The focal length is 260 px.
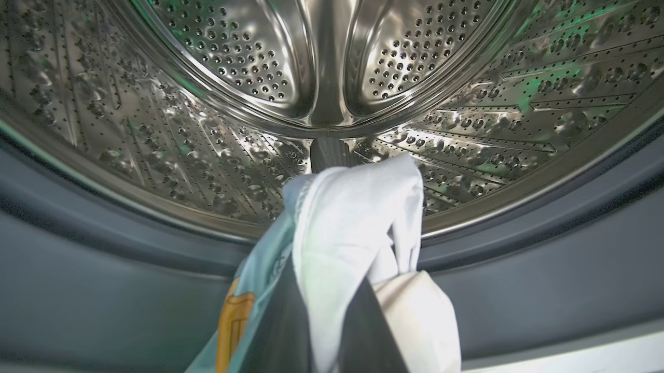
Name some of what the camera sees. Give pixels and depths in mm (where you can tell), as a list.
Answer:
- clothes [353, 222]
- steel drum [207, 129]
- grey gasket [104, 243]: 122 mm

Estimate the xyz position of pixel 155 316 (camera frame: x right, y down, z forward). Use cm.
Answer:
(-8.6, 6.6, 12.2)

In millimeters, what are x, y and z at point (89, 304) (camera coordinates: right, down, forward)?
(-104, 53, 104)

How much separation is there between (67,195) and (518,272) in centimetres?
23.8

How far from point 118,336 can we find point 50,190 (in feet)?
0.245

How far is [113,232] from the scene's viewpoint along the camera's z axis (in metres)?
0.129

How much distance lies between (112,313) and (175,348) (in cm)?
3.3

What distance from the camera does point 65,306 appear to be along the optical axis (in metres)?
0.096

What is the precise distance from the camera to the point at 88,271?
0.362 ft

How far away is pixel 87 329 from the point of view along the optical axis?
99 mm

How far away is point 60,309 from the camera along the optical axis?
9.4cm

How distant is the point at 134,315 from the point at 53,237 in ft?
0.163

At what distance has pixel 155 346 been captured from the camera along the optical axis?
0.114m

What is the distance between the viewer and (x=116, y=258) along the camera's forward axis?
0.124 meters

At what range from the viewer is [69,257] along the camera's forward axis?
0.106m
